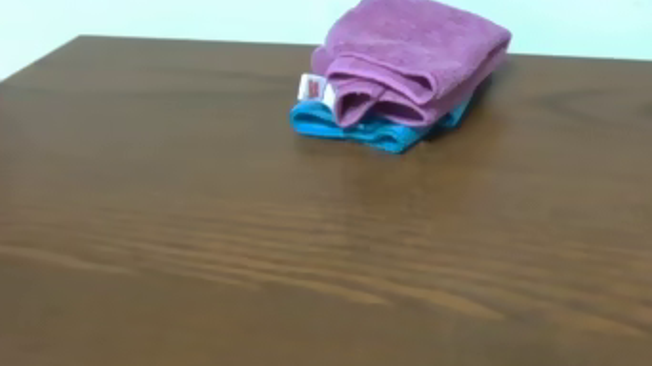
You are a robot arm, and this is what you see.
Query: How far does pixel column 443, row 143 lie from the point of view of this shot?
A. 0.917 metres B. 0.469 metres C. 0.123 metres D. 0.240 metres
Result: B. 0.469 metres
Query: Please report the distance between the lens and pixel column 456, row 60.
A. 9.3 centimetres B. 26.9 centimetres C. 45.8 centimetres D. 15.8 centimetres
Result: C. 45.8 centimetres
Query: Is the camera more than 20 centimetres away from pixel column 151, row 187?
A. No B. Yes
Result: B. Yes
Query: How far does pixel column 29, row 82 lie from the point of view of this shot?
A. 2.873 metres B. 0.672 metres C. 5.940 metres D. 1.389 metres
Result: B. 0.672 metres
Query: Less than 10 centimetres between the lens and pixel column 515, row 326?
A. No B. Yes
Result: A. No
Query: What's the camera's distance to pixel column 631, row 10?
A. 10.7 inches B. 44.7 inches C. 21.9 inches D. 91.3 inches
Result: C. 21.9 inches
